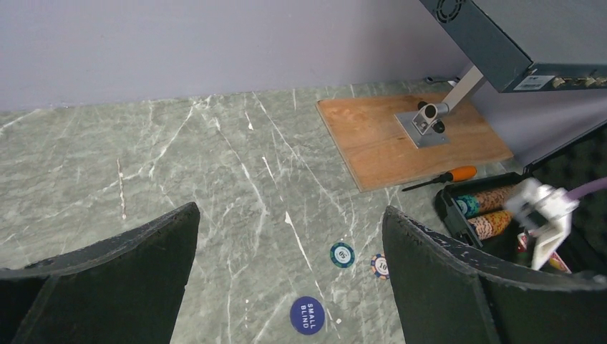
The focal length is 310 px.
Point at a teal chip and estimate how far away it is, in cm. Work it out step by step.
Position in the image: (343, 254)
Edge pixels: (332, 245), (352, 265)
Size in pixels = sqrt((352 - 332)**2 + (265 - 245)**2) = 28 px
True size ~ 4.1 cm
Distance from the camera = focal length * true size / size in pixels = 310 * 4.1 / 28 = 45.4 cm
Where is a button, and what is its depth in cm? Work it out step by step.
Position in the image: (308, 314)
Edge pixels: (290, 315), (324, 315)
Size in pixels = 324 - 290 = 34 px
True size ~ 4.7 cm
Distance from the camera = focal length * true size / size in pixels = 310 * 4.7 / 34 = 42.9 cm
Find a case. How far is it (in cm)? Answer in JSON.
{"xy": [454, 210], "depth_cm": 53.3}
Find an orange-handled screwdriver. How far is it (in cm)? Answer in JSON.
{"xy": [444, 177], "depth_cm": 61.8}
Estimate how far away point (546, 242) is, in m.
0.281
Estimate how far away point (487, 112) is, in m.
0.820
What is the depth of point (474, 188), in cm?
58.3
